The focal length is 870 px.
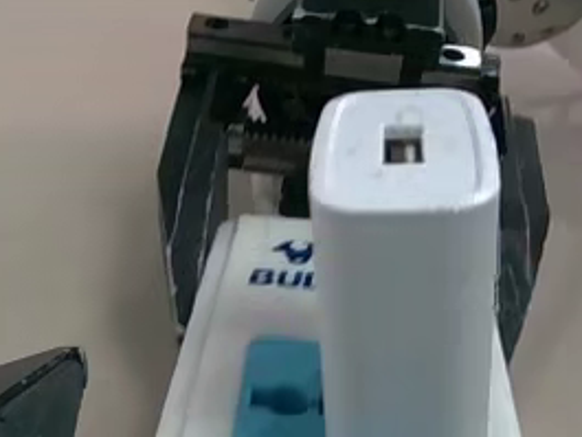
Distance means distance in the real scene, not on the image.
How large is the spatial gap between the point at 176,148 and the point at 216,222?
2.1cm

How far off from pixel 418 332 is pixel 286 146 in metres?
0.13

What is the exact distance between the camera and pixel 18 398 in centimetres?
8.1

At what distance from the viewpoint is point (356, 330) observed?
111 millimetres

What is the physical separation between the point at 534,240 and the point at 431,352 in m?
0.08

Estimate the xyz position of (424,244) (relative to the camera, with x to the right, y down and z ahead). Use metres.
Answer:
(0.016, 0.003, 0.104)

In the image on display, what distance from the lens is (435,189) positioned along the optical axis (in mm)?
106

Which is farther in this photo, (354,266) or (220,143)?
(220,143)

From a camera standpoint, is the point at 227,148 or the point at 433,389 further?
the point at 227,148

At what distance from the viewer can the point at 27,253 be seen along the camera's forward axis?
0.798ft

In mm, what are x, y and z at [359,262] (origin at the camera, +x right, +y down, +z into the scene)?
(8, 6, 106)

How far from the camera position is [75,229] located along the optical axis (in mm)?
256

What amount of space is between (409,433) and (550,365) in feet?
0.32

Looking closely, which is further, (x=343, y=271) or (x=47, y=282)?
(x=47, y=282)

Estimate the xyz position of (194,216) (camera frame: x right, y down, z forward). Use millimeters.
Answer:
(-22, 0, 198)

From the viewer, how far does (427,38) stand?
21.1cm

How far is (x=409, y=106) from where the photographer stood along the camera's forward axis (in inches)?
4.91

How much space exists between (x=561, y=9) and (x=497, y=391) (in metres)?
0.20

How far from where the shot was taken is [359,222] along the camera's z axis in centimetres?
10.4

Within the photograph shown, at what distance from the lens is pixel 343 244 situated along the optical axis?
10.6 centimetres
